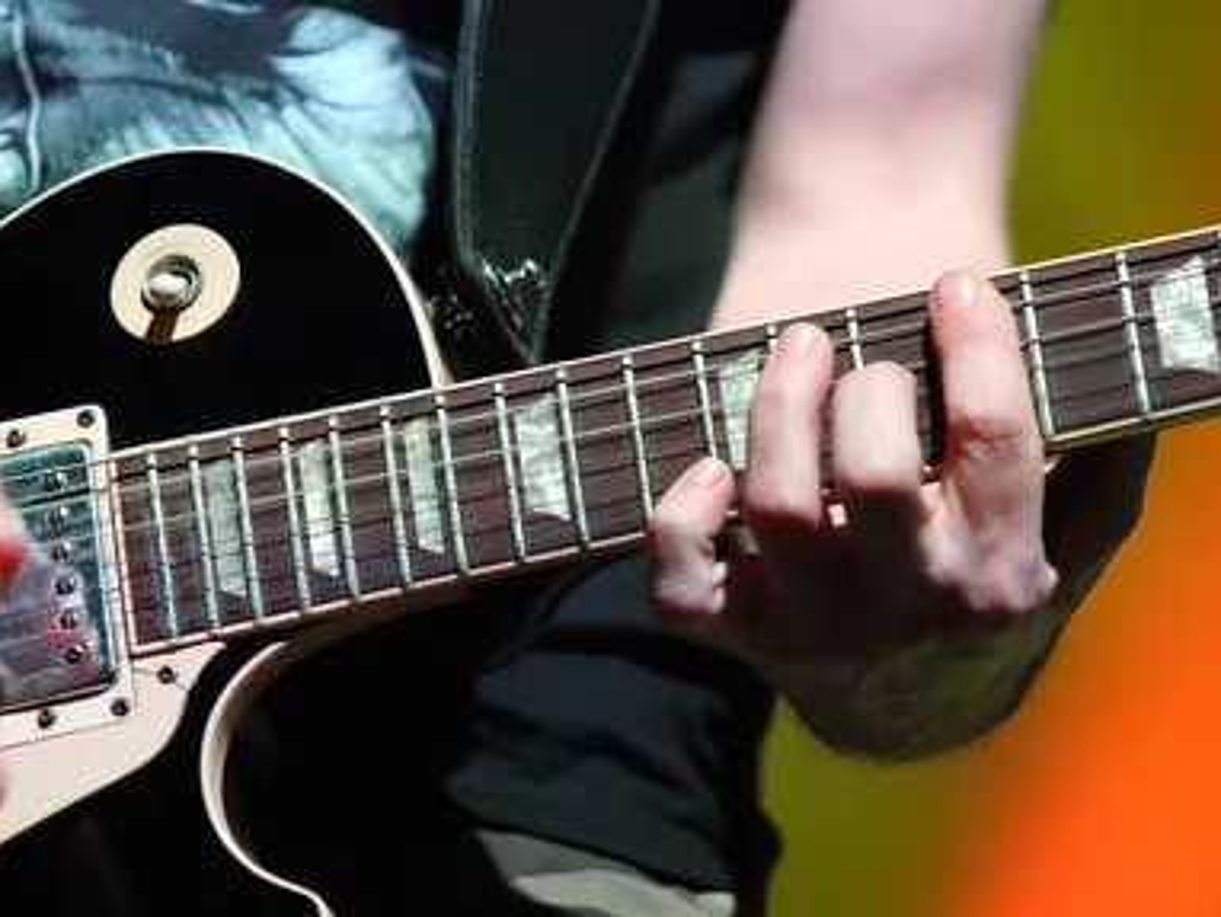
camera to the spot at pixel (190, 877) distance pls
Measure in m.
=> About 0.76 m from the camera.
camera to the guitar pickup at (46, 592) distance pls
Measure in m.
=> About 0.79 m from the camera.
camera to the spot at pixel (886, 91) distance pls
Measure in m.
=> About 0.91 m from the camera.
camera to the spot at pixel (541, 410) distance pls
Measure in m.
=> About 0.78 m from the camera.
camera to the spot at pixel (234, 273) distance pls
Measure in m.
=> About 0.80 m from the camera.
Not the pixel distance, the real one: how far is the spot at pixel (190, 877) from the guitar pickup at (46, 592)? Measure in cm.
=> The distance is about 9 cm.
